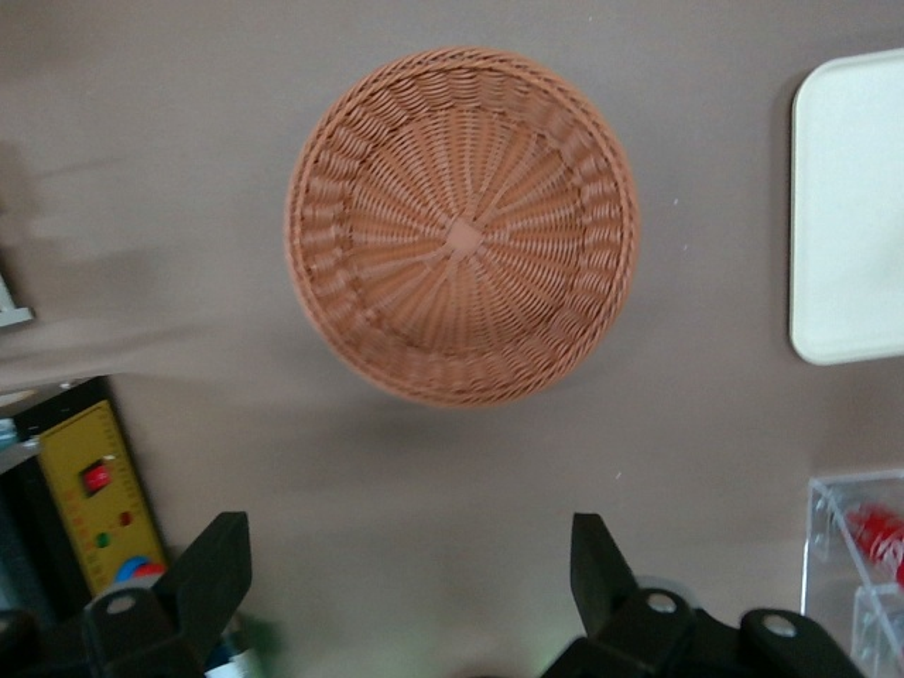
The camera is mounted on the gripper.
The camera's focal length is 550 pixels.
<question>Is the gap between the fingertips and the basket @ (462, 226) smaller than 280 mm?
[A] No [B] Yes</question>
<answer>[A]</answer>
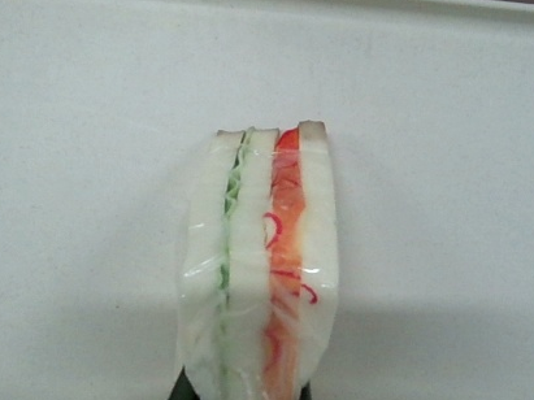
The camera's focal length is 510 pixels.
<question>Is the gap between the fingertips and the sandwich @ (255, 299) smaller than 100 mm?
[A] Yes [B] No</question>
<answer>[A]</answer>
